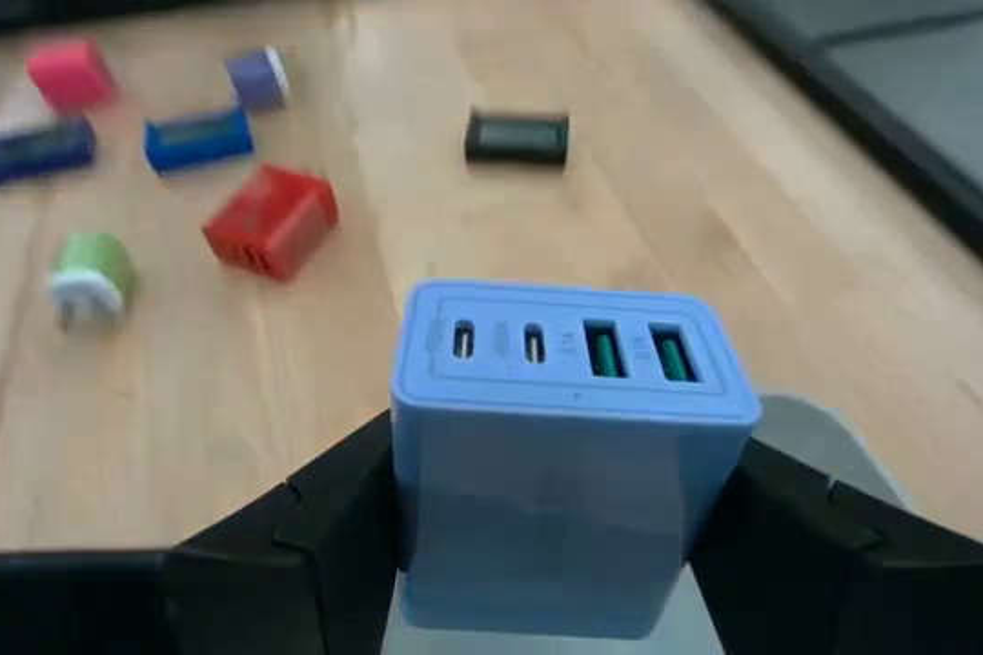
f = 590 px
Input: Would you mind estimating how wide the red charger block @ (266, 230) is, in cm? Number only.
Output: 6.2
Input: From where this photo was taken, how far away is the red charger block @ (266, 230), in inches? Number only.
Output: 11.6
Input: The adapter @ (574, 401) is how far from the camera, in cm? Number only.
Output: 7.0
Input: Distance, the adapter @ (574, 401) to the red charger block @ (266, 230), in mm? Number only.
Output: 261
